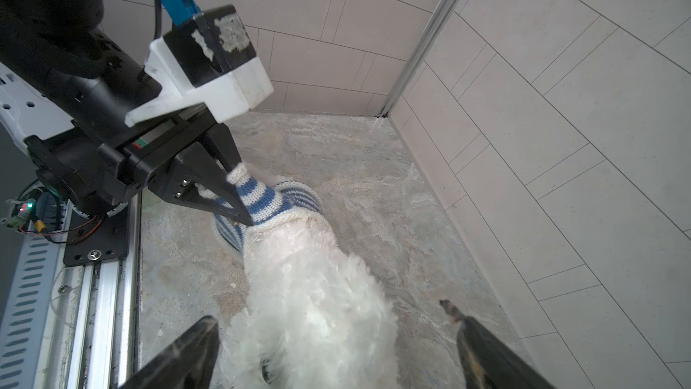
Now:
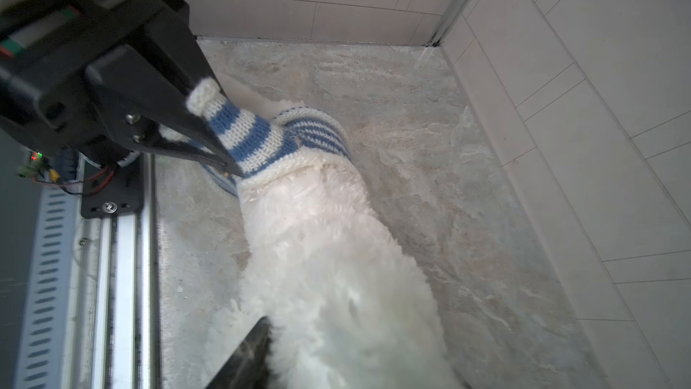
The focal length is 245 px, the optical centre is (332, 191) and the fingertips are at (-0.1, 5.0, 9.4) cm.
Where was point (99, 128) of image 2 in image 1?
[154, 187]
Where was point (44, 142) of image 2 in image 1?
[125, 196]
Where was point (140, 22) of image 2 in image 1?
[205, 129]
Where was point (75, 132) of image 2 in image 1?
[140, 189]
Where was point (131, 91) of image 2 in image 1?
[196, 168]
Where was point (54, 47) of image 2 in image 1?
[162, 143]
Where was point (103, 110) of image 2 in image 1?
[170, 177]
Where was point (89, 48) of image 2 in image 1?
[179, 144]
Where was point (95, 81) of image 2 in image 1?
[179, 162]
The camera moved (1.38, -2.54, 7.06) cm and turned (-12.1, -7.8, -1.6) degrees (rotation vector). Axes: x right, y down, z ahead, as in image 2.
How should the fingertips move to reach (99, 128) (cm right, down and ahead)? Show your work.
Match in image 1: (154, 187)
Lens distortion: small
With the camera's turn undone = (154, 187) rotated by (12.1, 7.8, 1.6) degrees = (198, 132)
Shift in x = 198 − 99 = 99 px
Pixels from centre = 198 − 332 = -134 px
Depth = (focal length × move right − pixels from centre × move ahead) / shift = (245 × 1.38 − (-134) × 7.06) / 99 = (338.1 − (-946.04)) / 99 = 1284.14 / 99 = 13.0 cm
Right of the camera = (x − centre x) × depth / focal length = (99 − 332) × 13.0 / 245 = -12.4 cm
Down from the camera = (y − centre y) × depth / focal length = (128 − 191) × 13.0 / 245 = -3.3 cm
From the fingertips = (right, down, depth) − fingertips = (-12.4, -3.3, 13.0) − (-0.1, 5.0, 9.4) = (-12.3, -8.3, 3.6) cm
If I closed now, would that point be between the fingertips? no
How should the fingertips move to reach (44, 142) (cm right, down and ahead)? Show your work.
Match in image 1: (125, 196)
Lens distortion: small
With the camera's turn undone = (125, 196) rotated by (12.1, 7.8, 1.6) degrees = (174, 141)
Shift in x = 174 − 44 = 130 px
Pixels from centre = 174 − 332 = -158 px
Depth = (focal length × move right − pixels from centre × move ahead) / shift = (245 × 1.38 − (-158) × 7.06) / 130 = (338.1 − (-1115.48)) / 130 = 1453.58 / 130 = 11.2 cm
Right of the camera = (x − centre x) × depth / focal length = (44 − 332) × 11.2 / 245 = -13.2 cm
Down from the camera = (y − centre y) × depth / focal length = (142 − 191) × 11.2 / 245 = -2.2 cm
From the fingertips = (right, down, depth) − fingertips = (-13.2, -2.2, 11.2) − (-0.1, 5.0, 9.4) = (-13.1, -7.2, 1.8) cm
If I closed now, would that point be between the fingertips? no
